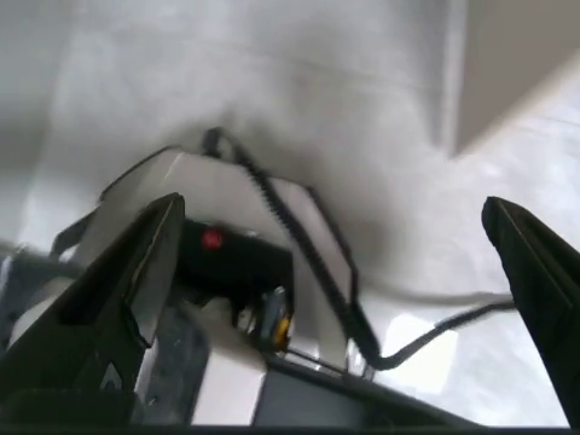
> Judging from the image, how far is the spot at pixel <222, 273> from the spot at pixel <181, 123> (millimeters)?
476 mm
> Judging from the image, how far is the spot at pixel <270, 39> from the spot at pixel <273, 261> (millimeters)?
553 mm
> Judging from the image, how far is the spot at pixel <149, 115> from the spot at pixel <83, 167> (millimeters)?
210 mm
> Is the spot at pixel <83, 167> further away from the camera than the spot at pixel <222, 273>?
yes
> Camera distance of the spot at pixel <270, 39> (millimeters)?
879 mm
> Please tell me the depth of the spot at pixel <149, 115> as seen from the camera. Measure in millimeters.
930 mm
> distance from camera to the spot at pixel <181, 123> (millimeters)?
915 mm
